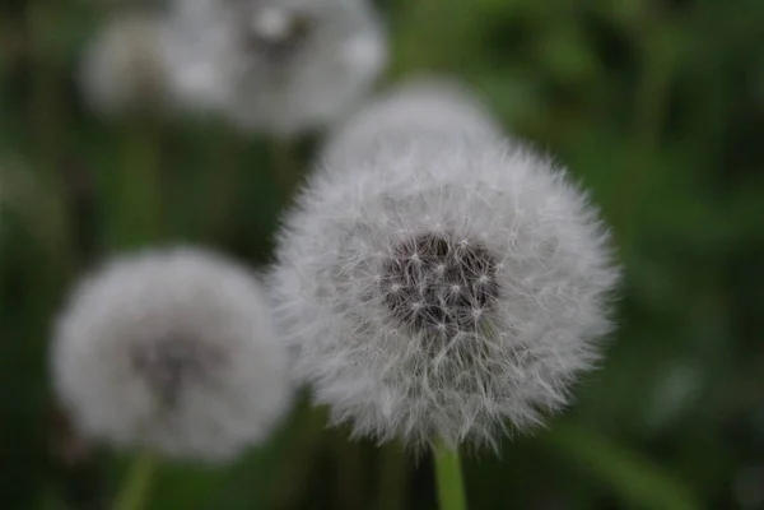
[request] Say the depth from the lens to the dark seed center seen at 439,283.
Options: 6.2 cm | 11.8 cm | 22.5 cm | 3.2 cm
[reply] 22.5 cm
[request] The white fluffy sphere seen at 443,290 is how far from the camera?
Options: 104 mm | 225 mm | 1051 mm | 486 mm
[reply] 225 mm
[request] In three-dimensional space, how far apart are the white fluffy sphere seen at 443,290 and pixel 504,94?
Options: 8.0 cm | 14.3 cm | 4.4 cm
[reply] 14.3 cm
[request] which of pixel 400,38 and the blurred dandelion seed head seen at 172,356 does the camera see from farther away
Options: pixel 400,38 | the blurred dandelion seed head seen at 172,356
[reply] pixel 400,38
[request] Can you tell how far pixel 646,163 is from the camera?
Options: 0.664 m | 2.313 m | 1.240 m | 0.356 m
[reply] 0.356 m
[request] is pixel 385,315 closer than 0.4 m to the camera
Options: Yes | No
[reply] Yes
